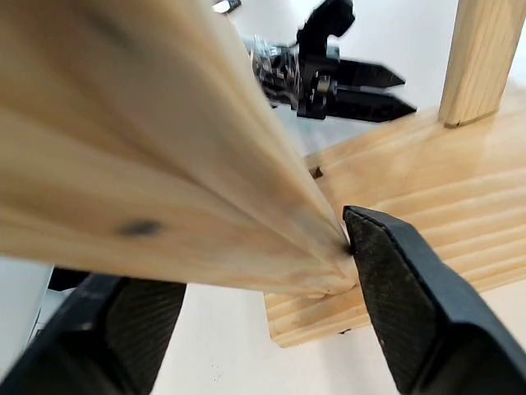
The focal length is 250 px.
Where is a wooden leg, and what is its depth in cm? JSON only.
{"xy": [488, 26], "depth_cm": 13.7}
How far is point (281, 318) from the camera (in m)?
0.151
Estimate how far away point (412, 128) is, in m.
0.192
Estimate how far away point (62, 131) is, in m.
0.037
